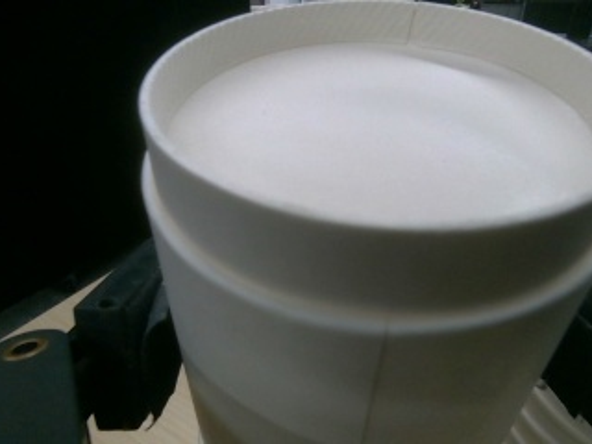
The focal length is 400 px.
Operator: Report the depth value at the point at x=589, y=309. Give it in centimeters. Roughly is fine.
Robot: 7 centimeters.
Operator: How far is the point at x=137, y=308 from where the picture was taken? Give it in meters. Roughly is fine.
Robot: I'd say 0.07 meters.
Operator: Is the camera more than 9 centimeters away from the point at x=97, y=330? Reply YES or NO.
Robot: NO
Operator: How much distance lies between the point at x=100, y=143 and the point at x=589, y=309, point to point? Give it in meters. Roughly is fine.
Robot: Straight line: 0.70 meters.
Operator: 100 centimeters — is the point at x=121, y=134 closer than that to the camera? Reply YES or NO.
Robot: YES
